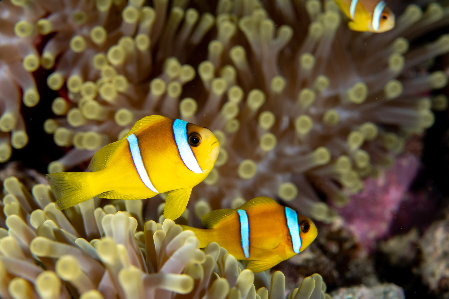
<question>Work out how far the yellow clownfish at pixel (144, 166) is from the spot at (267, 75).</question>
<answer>137 millimetres</answer>
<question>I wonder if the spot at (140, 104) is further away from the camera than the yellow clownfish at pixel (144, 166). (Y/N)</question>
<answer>Y</answer>
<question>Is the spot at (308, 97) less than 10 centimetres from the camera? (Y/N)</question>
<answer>N</answer>
